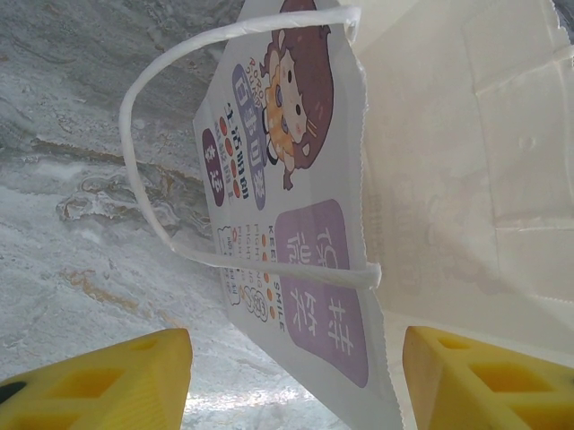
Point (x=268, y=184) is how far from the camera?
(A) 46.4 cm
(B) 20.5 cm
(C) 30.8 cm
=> (B)
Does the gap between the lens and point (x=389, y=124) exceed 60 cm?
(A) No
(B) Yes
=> (A)
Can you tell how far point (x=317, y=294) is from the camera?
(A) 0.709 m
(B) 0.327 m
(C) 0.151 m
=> (C)
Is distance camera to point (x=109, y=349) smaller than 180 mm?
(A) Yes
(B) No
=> (A)
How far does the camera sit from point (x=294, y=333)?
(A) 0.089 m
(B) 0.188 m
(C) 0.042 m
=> (B)
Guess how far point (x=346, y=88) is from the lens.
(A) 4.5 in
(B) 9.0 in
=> (A)
